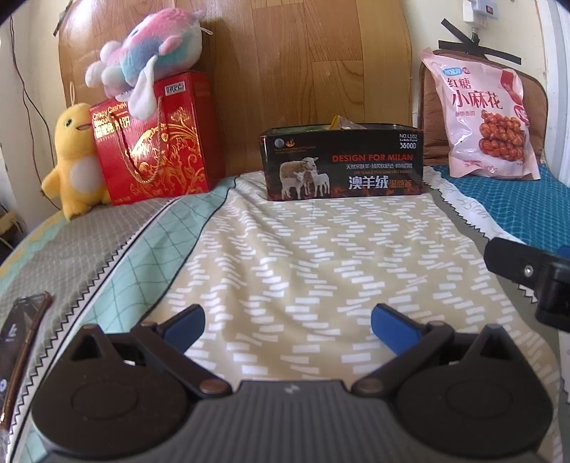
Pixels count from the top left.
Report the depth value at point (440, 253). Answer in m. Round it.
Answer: It's 0.20 m away.
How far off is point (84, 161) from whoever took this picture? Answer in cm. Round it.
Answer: The depth is 35 cm.
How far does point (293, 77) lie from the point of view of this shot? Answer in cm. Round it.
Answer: 39 cm.
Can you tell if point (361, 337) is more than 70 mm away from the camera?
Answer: Yes.
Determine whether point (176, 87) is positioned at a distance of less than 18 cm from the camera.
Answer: No.
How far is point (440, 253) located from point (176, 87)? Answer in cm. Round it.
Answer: Approximately 39 cm.
